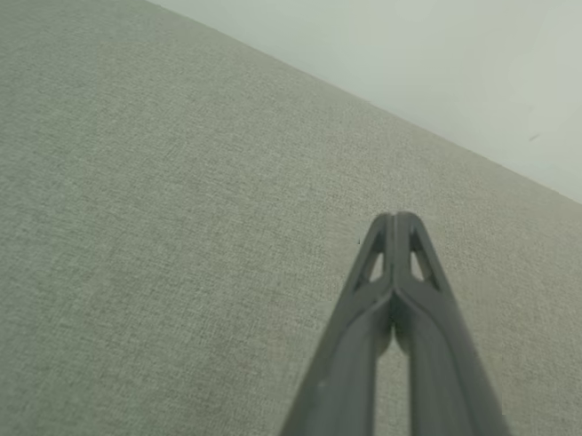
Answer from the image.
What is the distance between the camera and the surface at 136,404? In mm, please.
Approx. 175mm
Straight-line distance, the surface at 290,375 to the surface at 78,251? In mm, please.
Approx. 109mm
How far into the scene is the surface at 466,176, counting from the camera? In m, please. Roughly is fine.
Approx. 0.38m
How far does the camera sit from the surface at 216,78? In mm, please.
Approx. 364mm
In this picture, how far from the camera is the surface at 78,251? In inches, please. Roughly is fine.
Approx. 8in
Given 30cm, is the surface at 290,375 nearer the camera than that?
Yes
